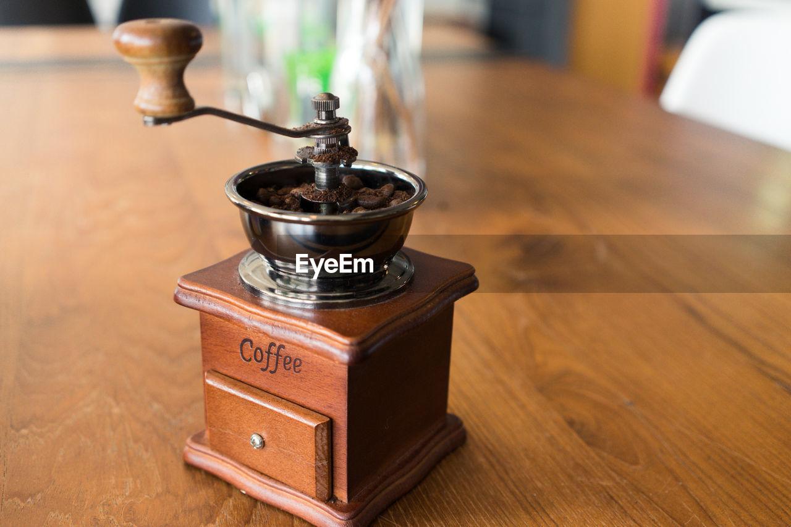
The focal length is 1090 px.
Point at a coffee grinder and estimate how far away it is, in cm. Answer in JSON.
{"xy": [319, 327], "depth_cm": 44.5}
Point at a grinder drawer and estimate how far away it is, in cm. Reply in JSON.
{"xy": [274, 430], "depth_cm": 47.9}
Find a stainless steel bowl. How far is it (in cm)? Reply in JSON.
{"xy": [324, 238], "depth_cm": 45.2}
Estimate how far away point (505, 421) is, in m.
0.553
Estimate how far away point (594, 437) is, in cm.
53.8
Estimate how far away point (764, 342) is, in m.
0.625
